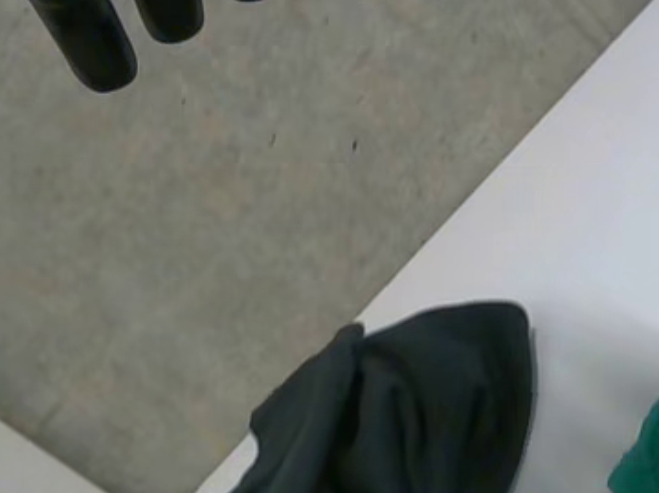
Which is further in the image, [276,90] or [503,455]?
[276,90]

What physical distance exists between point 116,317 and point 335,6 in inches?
12.08

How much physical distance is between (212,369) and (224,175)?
16.6cm

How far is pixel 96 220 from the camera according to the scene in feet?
1.92

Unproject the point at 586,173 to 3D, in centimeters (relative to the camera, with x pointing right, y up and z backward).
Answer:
(15.9, 4.6, -43.5)

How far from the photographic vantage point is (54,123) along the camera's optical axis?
56.8 centimetres

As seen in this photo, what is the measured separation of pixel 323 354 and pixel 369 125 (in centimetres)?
26.2

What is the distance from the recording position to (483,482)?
0.28m

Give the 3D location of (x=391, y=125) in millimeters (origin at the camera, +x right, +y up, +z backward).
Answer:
(52, 99, -589)

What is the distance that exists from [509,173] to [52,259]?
369 mm

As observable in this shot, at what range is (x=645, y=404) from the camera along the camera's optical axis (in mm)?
251

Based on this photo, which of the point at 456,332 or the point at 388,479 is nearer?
the point at 388,479

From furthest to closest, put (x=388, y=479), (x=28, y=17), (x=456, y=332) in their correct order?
(x=28, y=17)
(x=456, y=332)
(x=388, y=479)

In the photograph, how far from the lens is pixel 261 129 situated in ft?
1.91

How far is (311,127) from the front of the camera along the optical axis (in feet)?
1.92

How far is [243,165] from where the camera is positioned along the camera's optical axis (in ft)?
1.92

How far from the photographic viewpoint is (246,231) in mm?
598

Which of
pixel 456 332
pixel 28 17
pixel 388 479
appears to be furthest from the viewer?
pixel 28 17

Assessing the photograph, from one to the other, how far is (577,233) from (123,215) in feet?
1.18

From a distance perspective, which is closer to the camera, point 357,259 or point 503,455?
point 503,455

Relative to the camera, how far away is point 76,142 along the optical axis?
22.52 inches

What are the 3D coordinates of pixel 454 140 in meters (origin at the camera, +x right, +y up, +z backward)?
(0.105, 0.089, -0.596)

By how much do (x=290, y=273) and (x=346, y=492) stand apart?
0.34 metres
